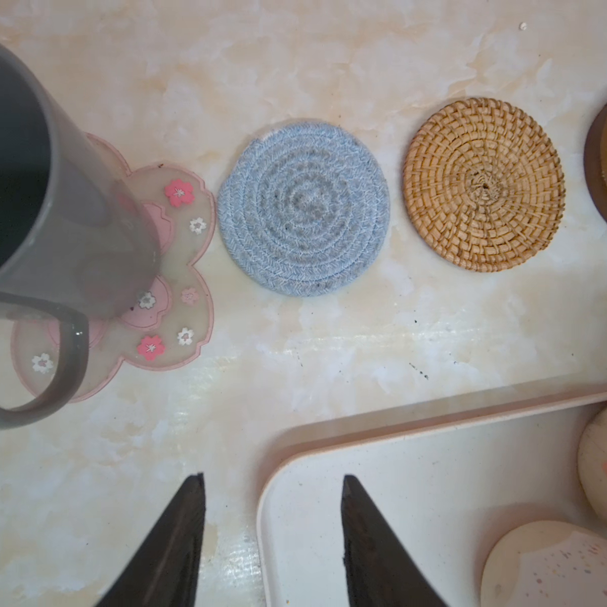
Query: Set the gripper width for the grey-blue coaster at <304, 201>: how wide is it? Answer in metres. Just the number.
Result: 0.102
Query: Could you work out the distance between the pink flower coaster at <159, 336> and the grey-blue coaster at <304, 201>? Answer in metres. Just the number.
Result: 0.119
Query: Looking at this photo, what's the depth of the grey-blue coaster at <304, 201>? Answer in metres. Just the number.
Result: 0.213
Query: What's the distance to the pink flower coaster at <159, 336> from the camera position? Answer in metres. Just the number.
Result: 0.207
